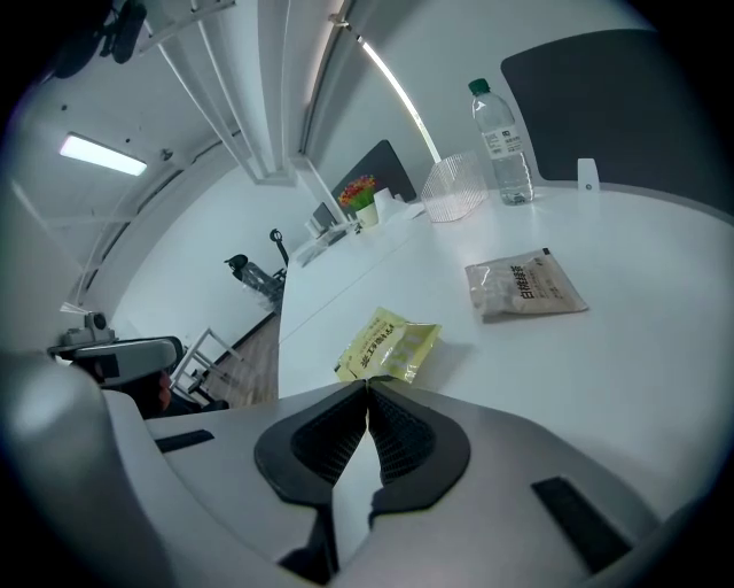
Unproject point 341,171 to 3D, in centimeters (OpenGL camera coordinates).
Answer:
(-24.8, 119.0, -144.3)

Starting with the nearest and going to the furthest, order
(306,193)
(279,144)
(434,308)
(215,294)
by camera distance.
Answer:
1. (434,308)
2. (279,144)
3. (306,193)
4. (215,294)

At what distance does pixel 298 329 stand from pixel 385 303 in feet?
0.590

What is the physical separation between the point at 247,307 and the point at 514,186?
3515mm

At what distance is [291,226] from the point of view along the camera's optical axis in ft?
8.810

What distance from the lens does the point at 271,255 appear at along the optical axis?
2684mm

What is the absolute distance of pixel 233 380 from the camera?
1982 millimetres

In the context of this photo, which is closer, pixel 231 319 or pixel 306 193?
pixel 306 193

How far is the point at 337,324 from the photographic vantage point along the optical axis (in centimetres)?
25.1

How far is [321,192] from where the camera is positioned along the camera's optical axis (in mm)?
2039

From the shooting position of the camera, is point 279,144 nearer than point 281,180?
Yes

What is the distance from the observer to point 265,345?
2279 millimetres

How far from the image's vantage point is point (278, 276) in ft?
8.278

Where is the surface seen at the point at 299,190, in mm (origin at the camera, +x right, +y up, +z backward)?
(-1129, 1786, -2548)

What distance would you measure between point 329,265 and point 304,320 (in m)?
0.253

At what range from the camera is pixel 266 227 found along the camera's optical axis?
2.532 m

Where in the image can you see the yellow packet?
(390, 348)

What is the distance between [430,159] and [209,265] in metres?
3.359
